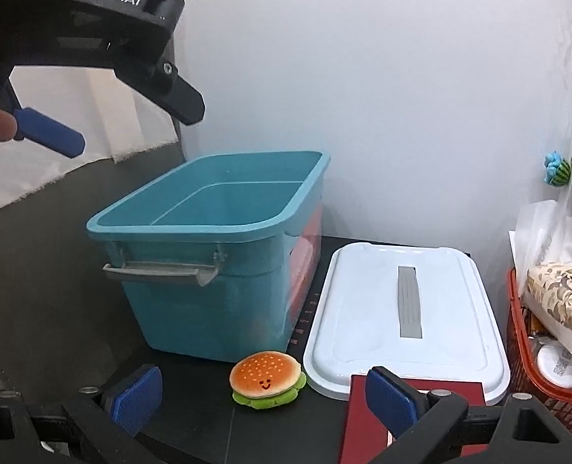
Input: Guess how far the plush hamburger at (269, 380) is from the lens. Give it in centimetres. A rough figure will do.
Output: 29 cm.
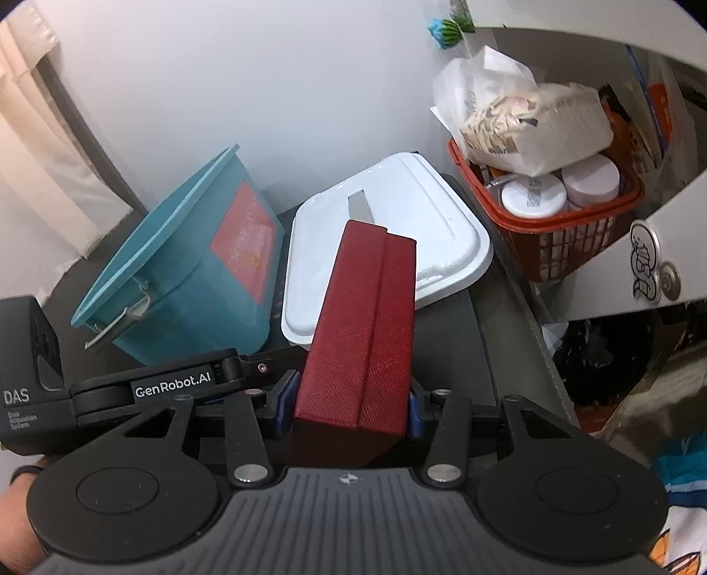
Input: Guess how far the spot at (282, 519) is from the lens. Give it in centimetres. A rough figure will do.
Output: 5 cm.
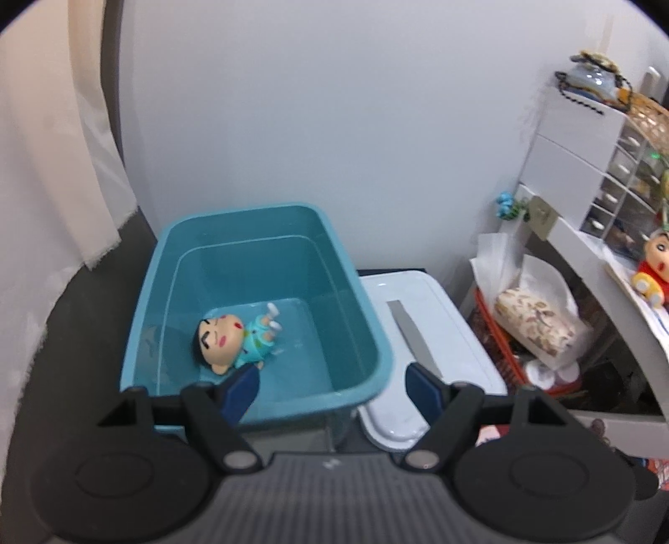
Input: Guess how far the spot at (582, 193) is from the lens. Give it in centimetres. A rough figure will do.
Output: 27 cm.
